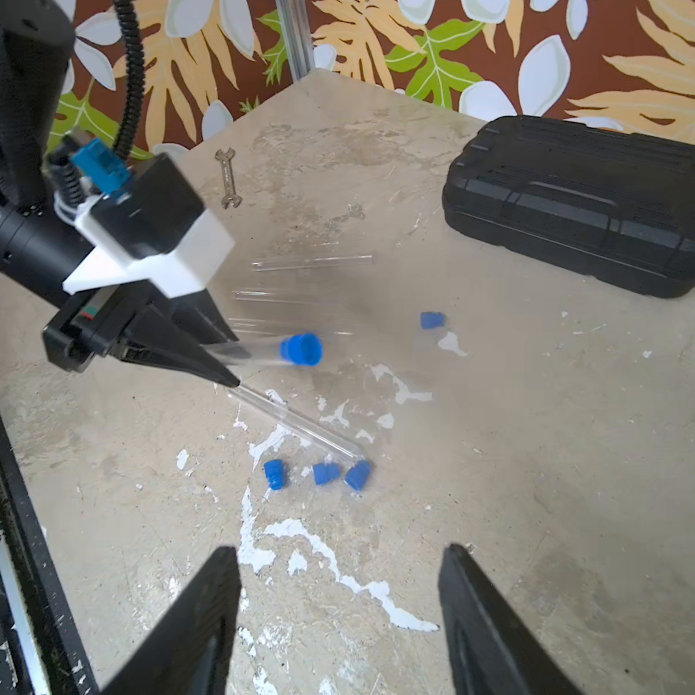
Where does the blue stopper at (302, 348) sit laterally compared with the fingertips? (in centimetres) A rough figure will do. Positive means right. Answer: -2
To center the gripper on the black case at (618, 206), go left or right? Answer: right
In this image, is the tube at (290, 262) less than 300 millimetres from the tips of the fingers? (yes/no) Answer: No
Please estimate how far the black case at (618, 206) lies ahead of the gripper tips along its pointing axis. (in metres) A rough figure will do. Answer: 0.30
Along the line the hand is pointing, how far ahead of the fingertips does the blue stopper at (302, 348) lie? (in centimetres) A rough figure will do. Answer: 12
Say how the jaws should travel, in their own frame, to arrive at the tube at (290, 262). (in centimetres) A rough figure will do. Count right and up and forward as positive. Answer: (-6, -4, 41)
